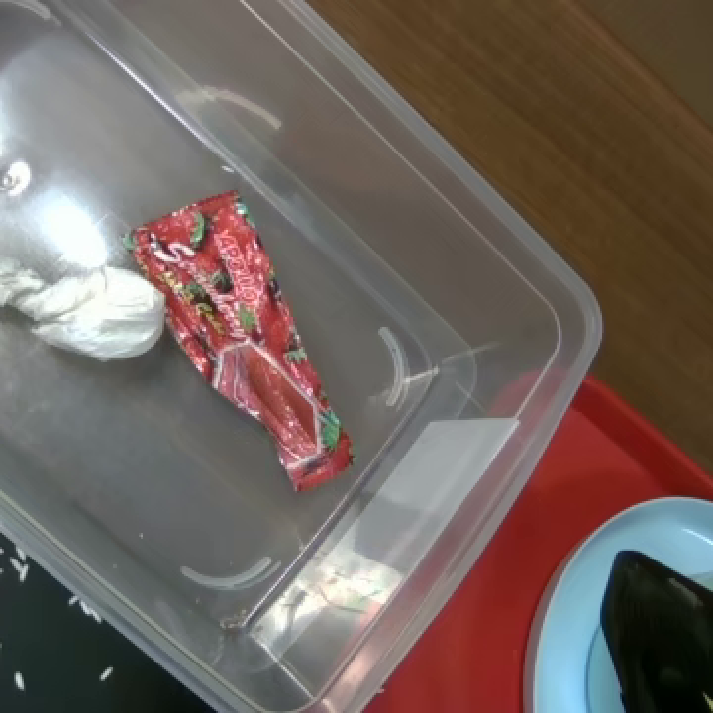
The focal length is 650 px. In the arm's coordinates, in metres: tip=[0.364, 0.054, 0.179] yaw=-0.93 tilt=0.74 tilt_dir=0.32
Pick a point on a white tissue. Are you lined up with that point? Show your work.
White tissue: at (96, 313)
Spot straight below the gripper: (172, 537)
Offset right in the picture ≈ -0.036 m
Offset up in the picture ≈ 0.083 m
Picture right, in the arm's axes = (cos(yaw), sin(yaw)) = (cos(-0.93), sin(-0.93)) = (0.598, -0.802)
Picture up, in the arm's axes = (-sin(yaw), cos(yaw)) = (0.802, 0.598)
Move = offset right · picture right + offset up · picture up = -0.036 · (0.598, -0.802) + 0.083 · (0.802, 0.598) = (0.045, 0.079) m
Goal = tip + move = (0.364, 0.054) + (0.045, 0.079) = (0.409, 0.133) m
Distance to move = √(0.045² + 0.079²) = 0.091 m
Lined up (within 0.02 m)? 0.091 ≥ 0.02, so no
